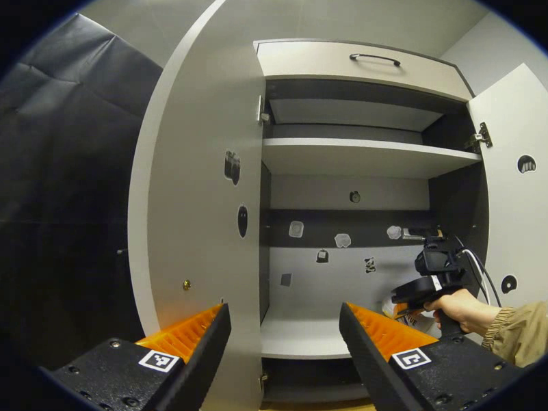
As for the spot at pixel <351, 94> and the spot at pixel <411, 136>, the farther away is the spot at pixel <411, 136>.
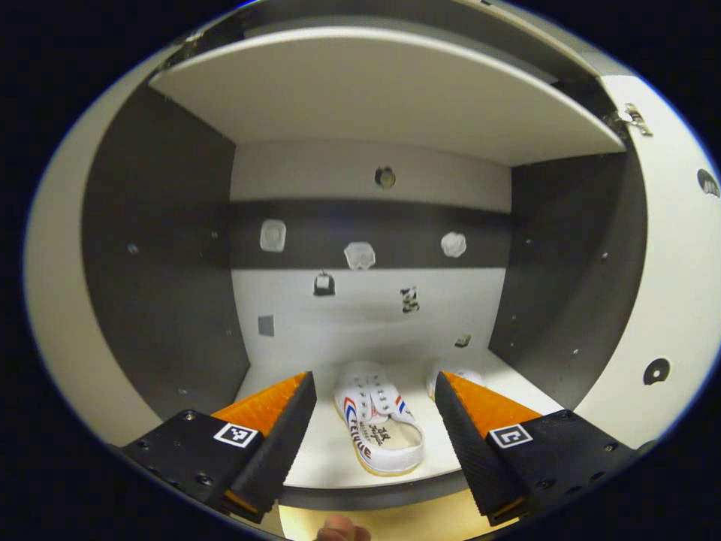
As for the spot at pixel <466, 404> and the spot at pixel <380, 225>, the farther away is the spot at pixel <380, 225>.
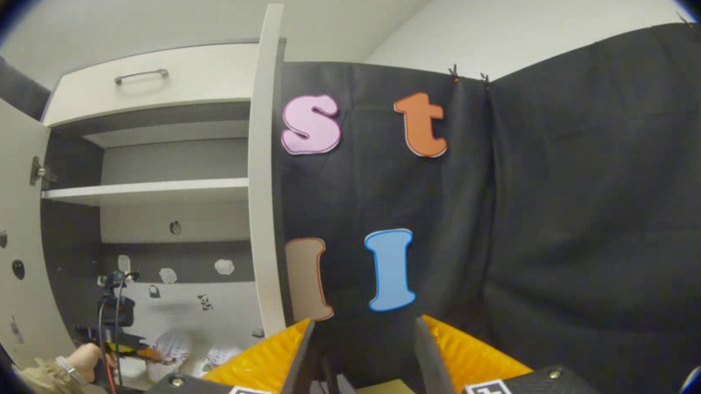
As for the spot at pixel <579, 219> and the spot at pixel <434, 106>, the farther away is the spot at pixel <434, 106>.
